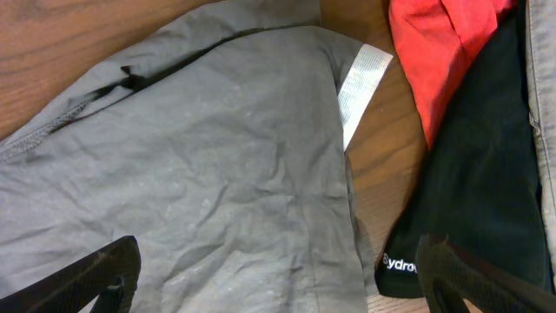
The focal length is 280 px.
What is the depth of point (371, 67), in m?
0.222
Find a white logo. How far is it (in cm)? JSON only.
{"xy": [398, 264], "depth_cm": 25.6}
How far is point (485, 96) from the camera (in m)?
0.224
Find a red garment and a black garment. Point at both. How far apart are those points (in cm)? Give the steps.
Red garment: pixel (443, 29), depth ≈ 22.9 cm
Black garment: pixel (473, 205), depth ≈ 24.1 cm
Difference across the image ≈ 15.1 cm
Depth difference = 24.1 − 22.9 = 1.2 cm
Total distance = √(difference across the image² + depth difference²) = √(15.1² + 1.2²) = 15.1 cm
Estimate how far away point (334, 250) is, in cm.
26.3
